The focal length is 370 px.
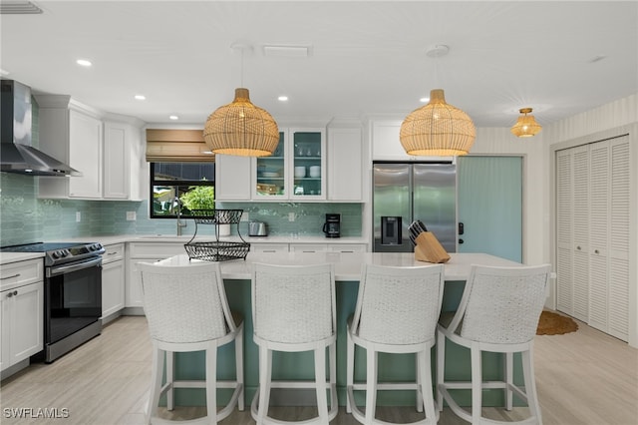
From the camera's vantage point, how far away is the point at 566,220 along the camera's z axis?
461cm

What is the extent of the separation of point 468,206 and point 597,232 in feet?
4.78

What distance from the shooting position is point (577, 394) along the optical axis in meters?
2.62

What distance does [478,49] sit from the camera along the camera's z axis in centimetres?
260

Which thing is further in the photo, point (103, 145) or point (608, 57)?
point (103, 145)

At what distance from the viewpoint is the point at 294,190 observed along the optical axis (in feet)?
15.5

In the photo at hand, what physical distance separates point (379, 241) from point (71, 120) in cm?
353

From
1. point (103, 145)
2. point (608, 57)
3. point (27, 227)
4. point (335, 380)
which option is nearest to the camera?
point (335, 380)

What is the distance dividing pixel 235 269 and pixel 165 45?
1640 millimetres

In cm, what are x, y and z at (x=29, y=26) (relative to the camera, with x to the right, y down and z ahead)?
(-180, -116, 232)

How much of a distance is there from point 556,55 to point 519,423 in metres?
2.46

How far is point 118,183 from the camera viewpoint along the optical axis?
4539 millimetres

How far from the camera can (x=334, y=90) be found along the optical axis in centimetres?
352

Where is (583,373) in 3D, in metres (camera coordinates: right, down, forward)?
(2.10, 1.28, 2.96)

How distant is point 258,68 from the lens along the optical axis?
2.99m

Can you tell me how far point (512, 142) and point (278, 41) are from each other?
12.6 ft

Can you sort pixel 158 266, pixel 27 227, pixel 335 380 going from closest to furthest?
pixel 158 266 → pixel 335 380 → pixel 27 227

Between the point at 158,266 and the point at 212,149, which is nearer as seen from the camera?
the point at 158,266

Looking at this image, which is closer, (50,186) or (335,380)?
(335,380)

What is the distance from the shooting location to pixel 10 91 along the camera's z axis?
128 inches

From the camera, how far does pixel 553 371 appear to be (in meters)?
2.99

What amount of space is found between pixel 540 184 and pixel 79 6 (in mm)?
5293

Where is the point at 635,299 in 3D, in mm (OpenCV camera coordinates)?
(3064, 844, 3613)
